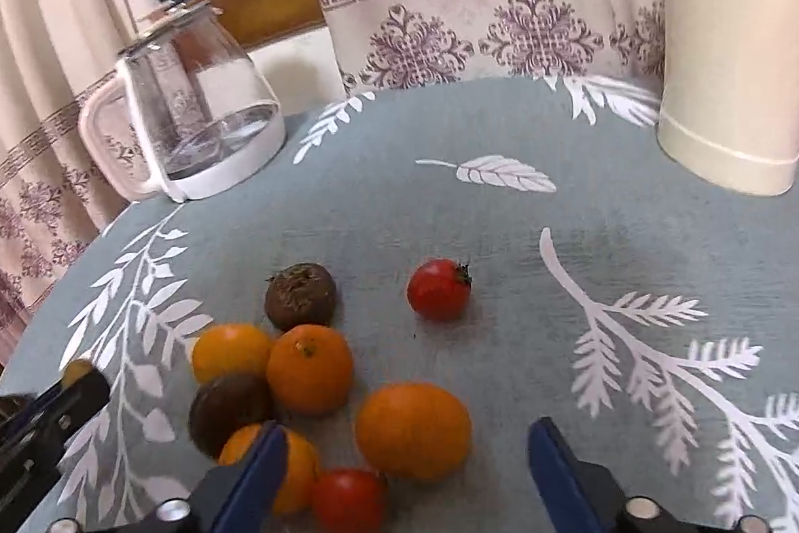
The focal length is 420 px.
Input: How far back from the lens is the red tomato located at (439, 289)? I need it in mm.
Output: 188 millimeters
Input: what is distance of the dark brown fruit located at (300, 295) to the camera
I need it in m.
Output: 0.210 meters
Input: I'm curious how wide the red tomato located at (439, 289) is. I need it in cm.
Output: 2.9 centimeters
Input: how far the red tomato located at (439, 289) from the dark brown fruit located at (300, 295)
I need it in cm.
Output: 7.3 centimeters
